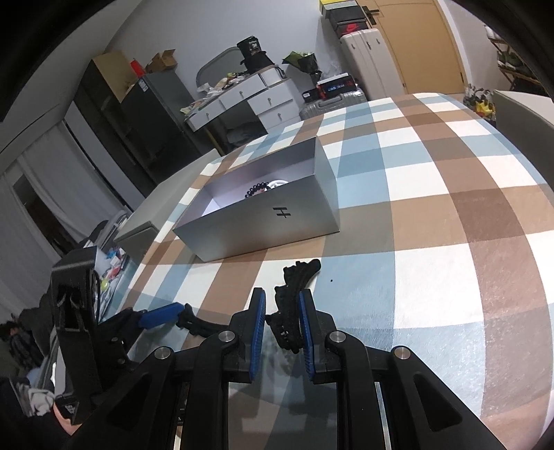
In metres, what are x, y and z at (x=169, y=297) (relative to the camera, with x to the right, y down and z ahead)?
(-0.157, 0.079, 0.259)

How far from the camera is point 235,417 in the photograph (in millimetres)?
114

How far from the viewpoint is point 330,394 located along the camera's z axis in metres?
0.10

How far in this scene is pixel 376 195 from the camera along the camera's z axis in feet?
0.67

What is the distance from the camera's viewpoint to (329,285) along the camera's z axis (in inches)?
6.37

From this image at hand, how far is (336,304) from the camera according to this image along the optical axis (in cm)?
14.7

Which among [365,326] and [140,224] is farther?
[140,224]

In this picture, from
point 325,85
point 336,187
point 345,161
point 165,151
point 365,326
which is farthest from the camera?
point 165,151

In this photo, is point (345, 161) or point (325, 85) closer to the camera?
point (345, 161)

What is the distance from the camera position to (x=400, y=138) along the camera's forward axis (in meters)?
0.26

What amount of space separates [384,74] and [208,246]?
161.3 cm

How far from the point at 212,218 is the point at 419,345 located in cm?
20.7

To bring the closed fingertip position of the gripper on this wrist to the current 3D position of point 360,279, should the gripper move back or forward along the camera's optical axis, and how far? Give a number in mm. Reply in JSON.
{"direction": "forward", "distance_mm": 22}

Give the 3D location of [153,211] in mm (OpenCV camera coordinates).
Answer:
(-350, -78, 496)

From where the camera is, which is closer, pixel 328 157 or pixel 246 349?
pixel 246 349

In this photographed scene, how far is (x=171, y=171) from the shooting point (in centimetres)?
206.3

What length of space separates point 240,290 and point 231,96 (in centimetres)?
172.4

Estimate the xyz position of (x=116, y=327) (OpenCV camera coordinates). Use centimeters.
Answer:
(-16.6, 8.7, 15.1)

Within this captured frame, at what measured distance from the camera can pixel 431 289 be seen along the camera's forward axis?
0.380 ft

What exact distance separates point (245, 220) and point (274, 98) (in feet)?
5.25

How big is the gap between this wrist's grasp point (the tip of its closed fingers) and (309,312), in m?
0.04

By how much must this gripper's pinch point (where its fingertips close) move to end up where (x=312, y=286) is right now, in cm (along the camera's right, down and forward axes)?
(2.3, 0.1, 3.9)

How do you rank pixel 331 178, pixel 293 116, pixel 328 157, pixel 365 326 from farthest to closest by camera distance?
pixel 293 116 → pixel 328 157 → pixel 331 178 → pixel 365 326

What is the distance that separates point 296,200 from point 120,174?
10.282 ft

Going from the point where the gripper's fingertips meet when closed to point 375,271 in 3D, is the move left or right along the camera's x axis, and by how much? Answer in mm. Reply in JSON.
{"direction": "right", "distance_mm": 69}

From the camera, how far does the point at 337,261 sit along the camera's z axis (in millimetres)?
173

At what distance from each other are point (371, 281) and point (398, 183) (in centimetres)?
12.3
